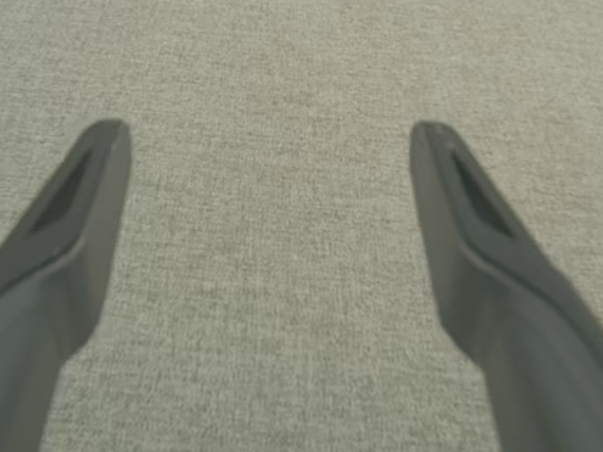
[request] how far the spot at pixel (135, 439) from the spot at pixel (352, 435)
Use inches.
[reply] ~2.0 inches
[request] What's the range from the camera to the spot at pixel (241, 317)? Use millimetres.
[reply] ~196 millimetres
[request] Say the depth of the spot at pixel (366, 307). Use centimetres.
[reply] ~20.3 centimetres
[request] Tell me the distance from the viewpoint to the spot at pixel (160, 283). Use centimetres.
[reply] ~19.9 centimetres
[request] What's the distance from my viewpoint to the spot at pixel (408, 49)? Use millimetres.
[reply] ~291 millimetres
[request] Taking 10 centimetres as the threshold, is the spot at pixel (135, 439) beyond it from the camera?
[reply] yes
